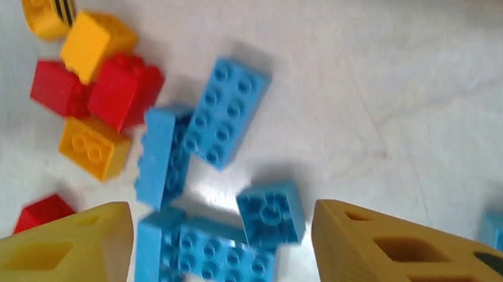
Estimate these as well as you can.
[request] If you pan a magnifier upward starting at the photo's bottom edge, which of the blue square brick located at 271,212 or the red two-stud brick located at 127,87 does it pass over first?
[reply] The blue square brick
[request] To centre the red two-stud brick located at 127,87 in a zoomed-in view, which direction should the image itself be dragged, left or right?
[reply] Right
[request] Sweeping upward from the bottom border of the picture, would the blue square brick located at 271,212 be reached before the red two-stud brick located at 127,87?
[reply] Yes
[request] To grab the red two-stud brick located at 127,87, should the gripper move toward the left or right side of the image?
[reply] Left
